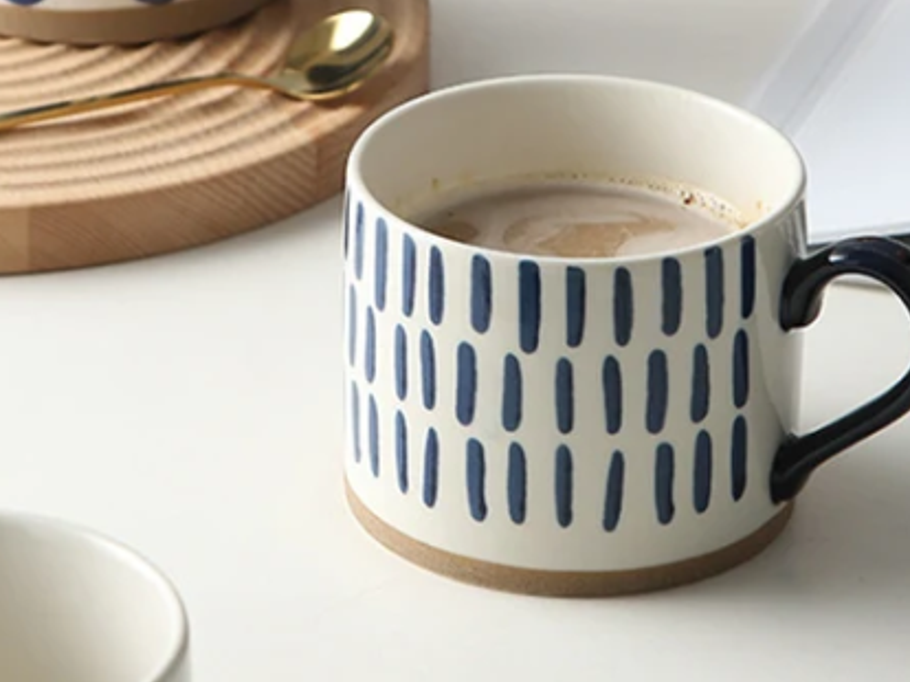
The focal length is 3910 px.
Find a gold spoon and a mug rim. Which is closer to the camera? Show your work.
Gold spoon: pixel (297, 80), depth ~ 93.5 cm
Mug rim: pixel (570, 82), depth ~ 80.5 cm
Depths: 80.5 < 93.5
Answer: mug rim
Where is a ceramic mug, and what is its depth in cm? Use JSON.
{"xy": [592, 344], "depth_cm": 72.3}
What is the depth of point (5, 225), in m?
0.867
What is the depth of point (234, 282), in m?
0.874
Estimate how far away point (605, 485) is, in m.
0.733
